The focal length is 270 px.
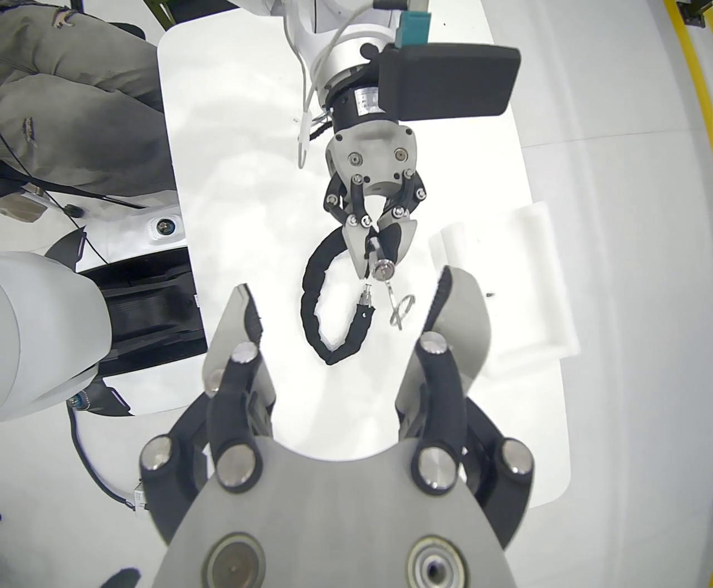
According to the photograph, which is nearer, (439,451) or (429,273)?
(439,451)

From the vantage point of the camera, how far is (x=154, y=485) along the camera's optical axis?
62 mm

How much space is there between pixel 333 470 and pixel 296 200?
0.444 m

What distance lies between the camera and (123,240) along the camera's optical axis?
0.712 meters

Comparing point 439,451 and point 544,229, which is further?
point 544,229

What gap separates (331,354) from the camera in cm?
44.9

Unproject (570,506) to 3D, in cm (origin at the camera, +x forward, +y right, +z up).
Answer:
(111.2, 105.2, -103.5)

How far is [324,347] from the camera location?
0.448 metres

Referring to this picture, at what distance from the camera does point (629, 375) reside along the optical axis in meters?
1.090

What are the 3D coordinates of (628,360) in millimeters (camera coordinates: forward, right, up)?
(1087, 1274, -339)

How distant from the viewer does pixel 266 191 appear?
0.452 m

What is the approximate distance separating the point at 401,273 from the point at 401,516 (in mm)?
419

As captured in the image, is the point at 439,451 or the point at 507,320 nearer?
the point at 439,451

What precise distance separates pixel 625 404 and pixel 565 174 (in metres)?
1.074

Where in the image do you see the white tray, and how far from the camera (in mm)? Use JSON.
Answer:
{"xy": [518, 289], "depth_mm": 443}

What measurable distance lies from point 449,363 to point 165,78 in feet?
2.080

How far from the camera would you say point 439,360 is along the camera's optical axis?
0.259 feet

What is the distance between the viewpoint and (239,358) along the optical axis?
0.086m

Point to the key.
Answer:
(392, 298)
